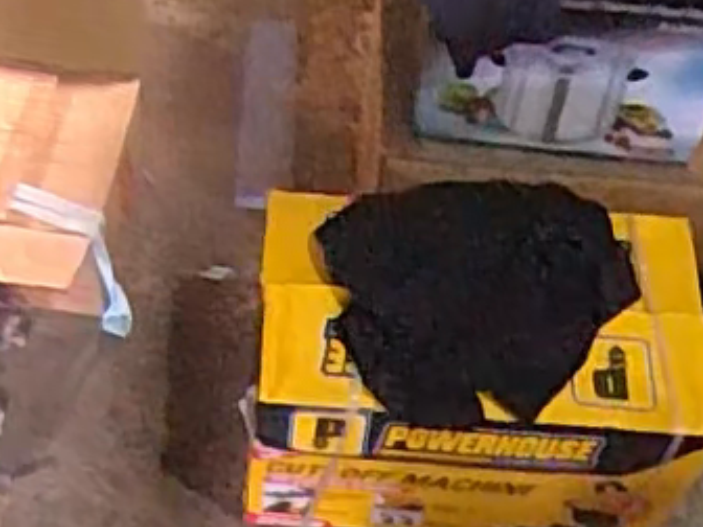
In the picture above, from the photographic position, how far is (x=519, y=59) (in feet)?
5.62

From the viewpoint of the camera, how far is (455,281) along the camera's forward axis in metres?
1.48

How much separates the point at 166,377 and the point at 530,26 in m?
0.78

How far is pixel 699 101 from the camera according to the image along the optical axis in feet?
5.95

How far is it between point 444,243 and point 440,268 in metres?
0.04

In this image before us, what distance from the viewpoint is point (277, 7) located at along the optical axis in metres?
2.60

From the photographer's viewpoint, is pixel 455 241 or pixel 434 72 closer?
pixel 455 241

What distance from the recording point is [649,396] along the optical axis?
138.1 centimetres

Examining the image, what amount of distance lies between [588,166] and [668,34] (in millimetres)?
220

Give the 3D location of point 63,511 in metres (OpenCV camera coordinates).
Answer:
(-0.429, 0.370, 1.716)

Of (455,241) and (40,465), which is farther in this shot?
(40,465)

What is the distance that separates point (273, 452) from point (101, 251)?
570 mm

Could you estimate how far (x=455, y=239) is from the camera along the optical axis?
4.945 feet

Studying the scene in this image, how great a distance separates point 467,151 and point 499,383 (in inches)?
19.64

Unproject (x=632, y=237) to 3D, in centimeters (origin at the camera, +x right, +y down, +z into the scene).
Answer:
(37.4, -3.5, 160.9)

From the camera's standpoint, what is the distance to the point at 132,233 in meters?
2.02

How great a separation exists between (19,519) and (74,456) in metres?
0.13

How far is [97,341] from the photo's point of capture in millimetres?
1907

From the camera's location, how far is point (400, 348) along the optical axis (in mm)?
1437

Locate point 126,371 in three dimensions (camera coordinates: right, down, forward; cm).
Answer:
(-36.7, 17.5, 188.0)
